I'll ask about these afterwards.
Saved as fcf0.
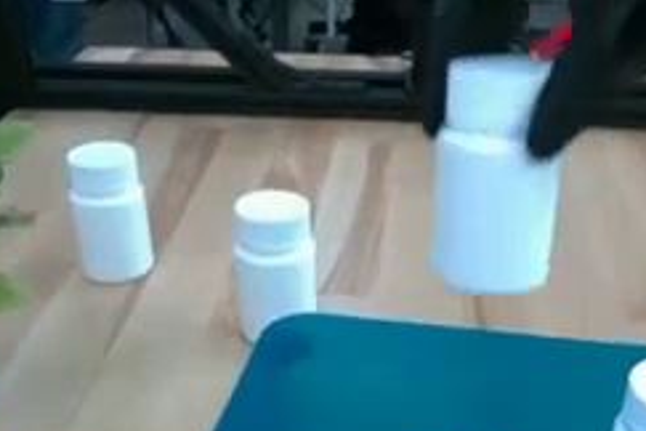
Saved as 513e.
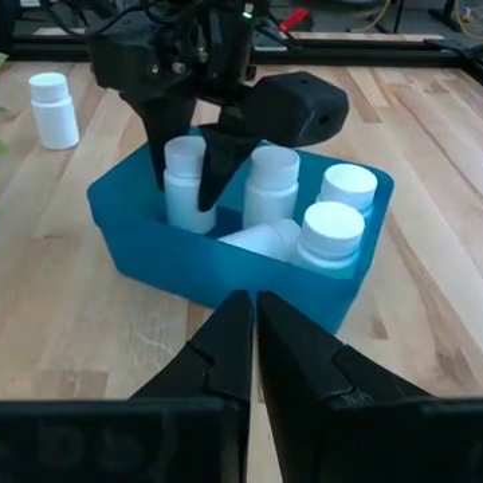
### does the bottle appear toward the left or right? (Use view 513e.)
Left

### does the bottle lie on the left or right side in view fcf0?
Left

